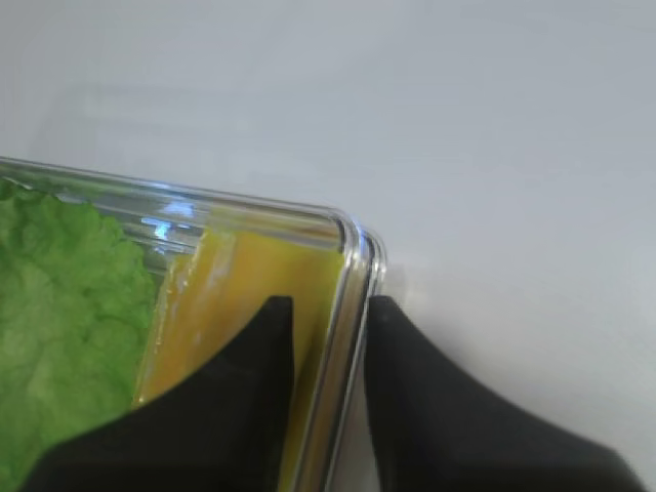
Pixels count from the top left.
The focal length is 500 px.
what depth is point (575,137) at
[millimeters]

179 millimeters.

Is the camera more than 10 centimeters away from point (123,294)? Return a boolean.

true

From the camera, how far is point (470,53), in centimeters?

Roughly 20 centimeters.

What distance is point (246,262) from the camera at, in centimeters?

It's about 18 centimeters away.

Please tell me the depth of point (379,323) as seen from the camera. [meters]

Its depth is about 0.10 meters.

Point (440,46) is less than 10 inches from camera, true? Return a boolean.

true

